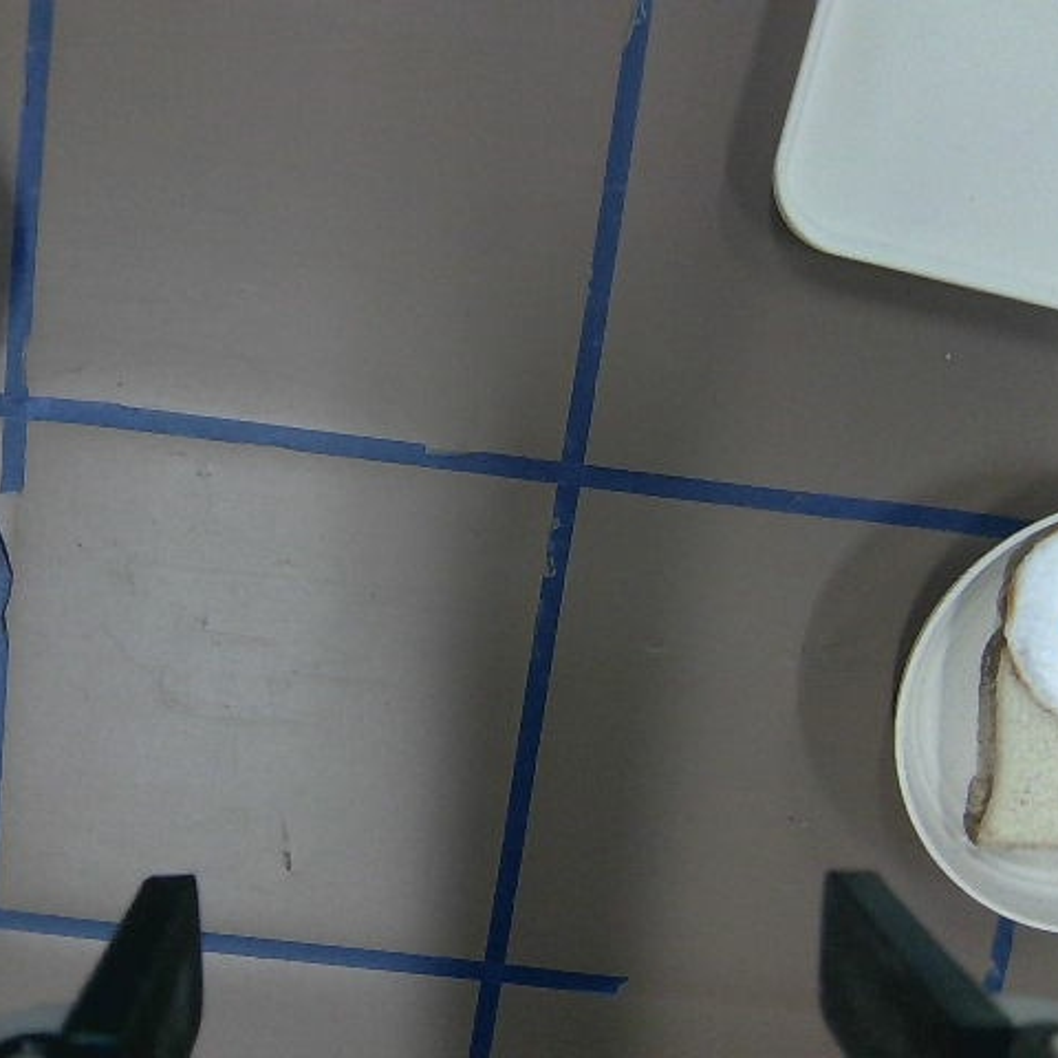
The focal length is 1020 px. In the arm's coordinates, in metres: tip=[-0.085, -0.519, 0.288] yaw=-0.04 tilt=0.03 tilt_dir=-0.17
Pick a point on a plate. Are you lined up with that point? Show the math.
Plate: at (1050, 891)
Spot straight below the gripper: (438, 585)
Offset right in the image ≈ 0.276 m
Offset up in the image ≈ -0.146 m
Image right, in the arm's axes = (cos(yaw), sin(yaw)) = (cos(-0.04), sin(-0.04)) = (0.999, -0.040)
Image up, in the arm's axes = (-sin(yaw), cos(yaw)) = (0.040, 0.999)
Move = offset right · image right + offset up · image up = 0.276 · (0.999, -0.040) + (-0.146) · (0.040, 0.999) = (0.270, -0.157) m
Goal = tip + move = (-0.085, -0.519) + (0.270, -0.157) = (0.185, -0.676) m
Distance to move = √(0.270² + (-0.157)²) = 0.312 m
Lined up (within 0.02 m)? 0.312 ≥ 0.02, so no
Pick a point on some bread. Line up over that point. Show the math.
Bread: at (1045, 787)
Spot straight below the gripper: (438, 585)
Offset right in the image ≈ 0.268 m
Offset up in the image ≈ -0.095 m
Image right, in the arm's axes = (cos(yaw), sin(yaw)) = (cos(-0.04), sin(-0.04)) = (0.999, -0.040)
Image up, in the arm's axes = (-sin(yaw), cos(yaw)) = (0.040, 0.999)
Move = offset right · image right + offset up · image up = 0.268 · (0.999, -0.040) + (-0.095) · (0.040, 0.999) = (0.264, -0.106) m
Goal = tip + move = (-0.085, -0.519) + (0.264, -0.106) = (0.179, -0.625) m
Distance to move = √(0.264² + (-0.106)²) = 0.284 m
Lined up to begin with (within 0.02 m)? 0.284 ≥ 0.02, so no
